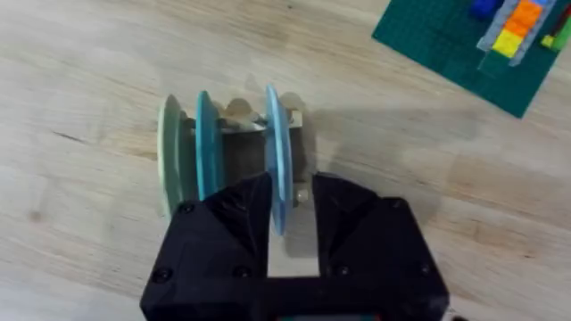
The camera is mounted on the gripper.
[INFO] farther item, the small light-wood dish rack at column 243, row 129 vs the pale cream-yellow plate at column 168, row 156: The small light-wood dish rack.
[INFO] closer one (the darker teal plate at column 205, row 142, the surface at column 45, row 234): The darker teal plate at column 205, row 142.
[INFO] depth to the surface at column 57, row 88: 12.4 inches.
